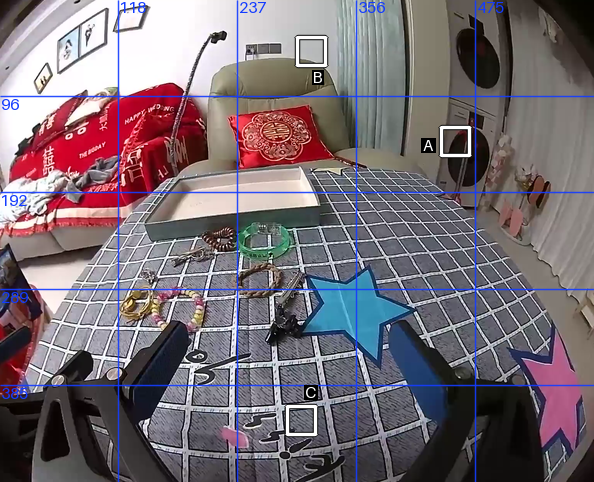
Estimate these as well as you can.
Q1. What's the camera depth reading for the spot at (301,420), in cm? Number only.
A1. 14.8

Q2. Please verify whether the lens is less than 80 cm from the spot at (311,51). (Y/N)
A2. N

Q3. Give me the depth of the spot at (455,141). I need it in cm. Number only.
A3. 130.7

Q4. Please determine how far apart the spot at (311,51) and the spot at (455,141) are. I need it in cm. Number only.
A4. 122.9

